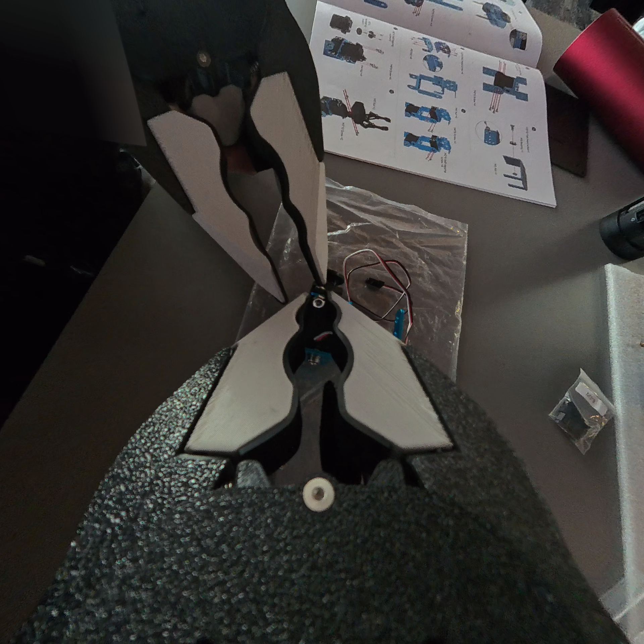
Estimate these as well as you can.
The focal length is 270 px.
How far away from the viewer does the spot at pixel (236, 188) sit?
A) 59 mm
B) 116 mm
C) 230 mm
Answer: C) 230 mm
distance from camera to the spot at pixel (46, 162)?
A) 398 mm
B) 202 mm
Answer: B) 202 mm
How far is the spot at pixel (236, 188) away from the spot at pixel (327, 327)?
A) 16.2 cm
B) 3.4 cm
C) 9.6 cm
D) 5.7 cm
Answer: A) 16.2 cm
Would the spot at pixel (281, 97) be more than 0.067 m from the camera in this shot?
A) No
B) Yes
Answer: B) Yes
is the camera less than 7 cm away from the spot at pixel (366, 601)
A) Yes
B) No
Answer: A) Yes
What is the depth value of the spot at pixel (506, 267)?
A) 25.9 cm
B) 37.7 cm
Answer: A) 25.9 cm
